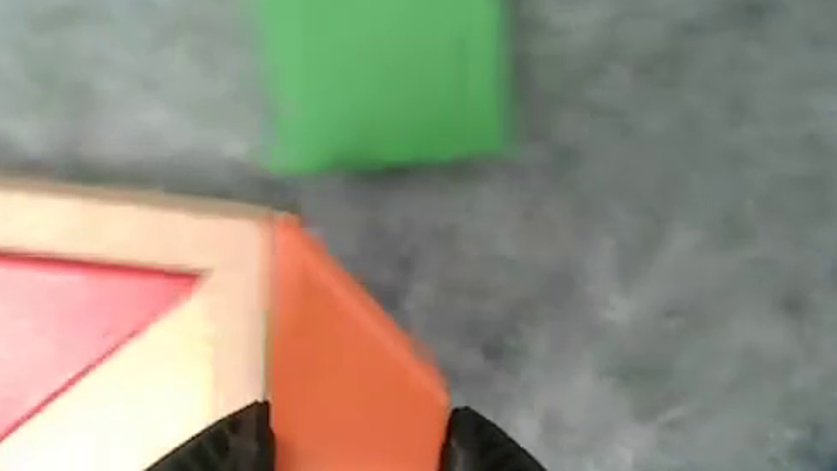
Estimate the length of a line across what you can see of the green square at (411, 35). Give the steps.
True span ~ 3.6 cm
Opposite edges: (262, 52), (505, 25)
Apparent span = sqrt((505 - 262)**2 + (52 - 25)**2) = 244 px
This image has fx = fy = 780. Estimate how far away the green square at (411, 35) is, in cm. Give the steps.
Distance from the camera = focal length * true span / apparent span = 780 * 3.6 / 244 = 11.5 cm
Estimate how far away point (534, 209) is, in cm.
13.2
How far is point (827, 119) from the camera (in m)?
0.125
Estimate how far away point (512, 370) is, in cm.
14.3
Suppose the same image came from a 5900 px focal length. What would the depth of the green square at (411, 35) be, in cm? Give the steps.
Distance from the camera = focal length * true span / apparent span = 5900 * 3.6 / 244 = 87.0 cm
